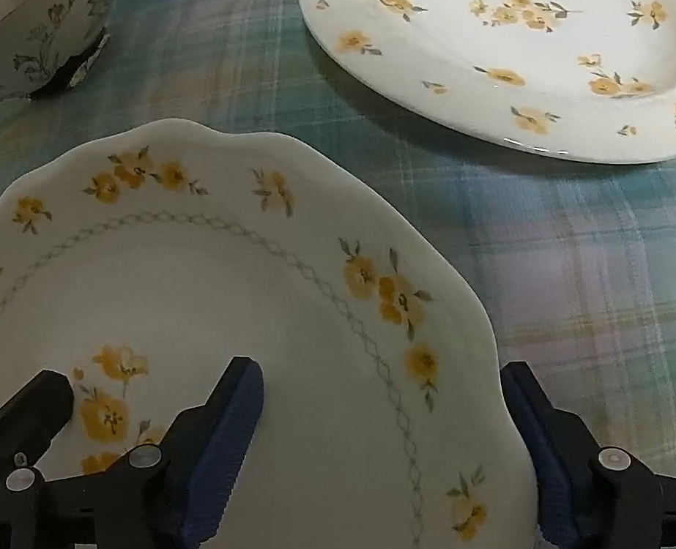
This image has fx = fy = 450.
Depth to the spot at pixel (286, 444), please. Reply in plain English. 11.5cm.
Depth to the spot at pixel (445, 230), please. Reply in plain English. 14.3cm.
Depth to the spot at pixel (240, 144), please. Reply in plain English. 12.3cm.
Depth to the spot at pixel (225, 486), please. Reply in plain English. 8.7cm.
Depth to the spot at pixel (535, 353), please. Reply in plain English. 12.5cm.
